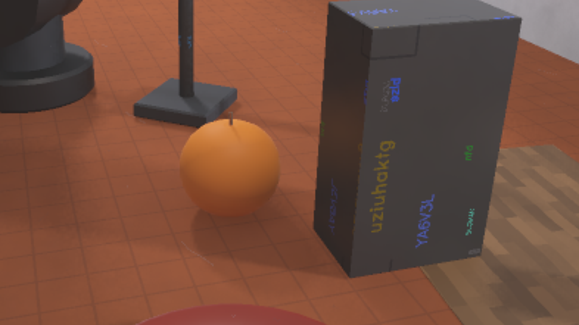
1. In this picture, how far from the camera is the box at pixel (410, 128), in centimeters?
Approx. 45.2 centimetres.
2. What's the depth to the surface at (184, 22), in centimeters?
Approx. 68.4 centimetres.
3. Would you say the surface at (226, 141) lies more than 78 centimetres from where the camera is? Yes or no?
No.
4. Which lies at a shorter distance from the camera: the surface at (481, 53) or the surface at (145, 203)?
The surface at (481, 53).
